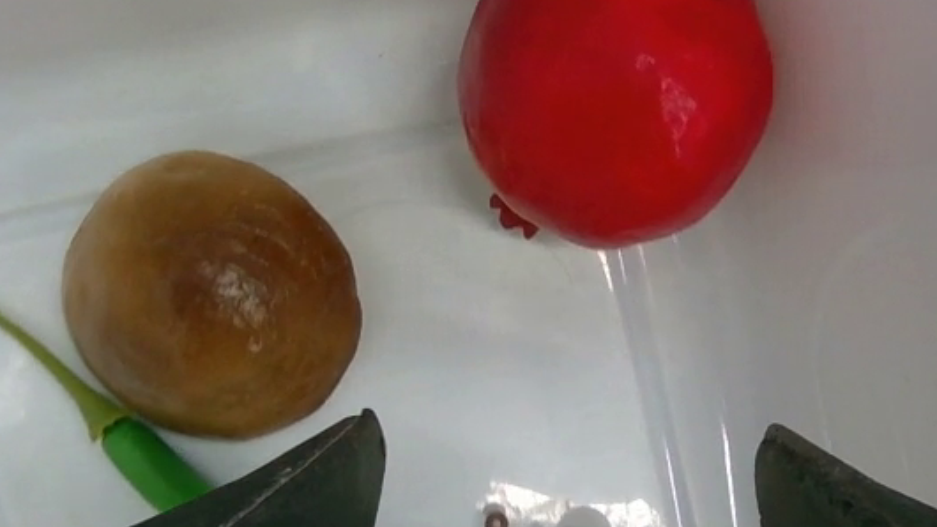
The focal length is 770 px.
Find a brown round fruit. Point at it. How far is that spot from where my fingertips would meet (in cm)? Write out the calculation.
Where the fingertips would meet: at (565, 445), depth ≈ 14.9 cm
Brown round fruit: at (211, 305), depth ≈ 18.5 cm
Forward = object depth - fingertip depth = 18.5 - 14.9 = 3.6 cm
Right of the fingertips ≈ -8.6 cm
Down from the fingertips ≈ -2.9 cm
Straight-line distance = √(forward² + right² + down²) = √(3.6² + (-8.6)² + (-2.9)²) = 9.8 cm
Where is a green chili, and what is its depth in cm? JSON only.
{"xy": [159, 474], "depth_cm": 20.9}
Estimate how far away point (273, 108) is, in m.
0.208
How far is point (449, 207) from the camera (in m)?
0.221
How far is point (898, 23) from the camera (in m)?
0.137
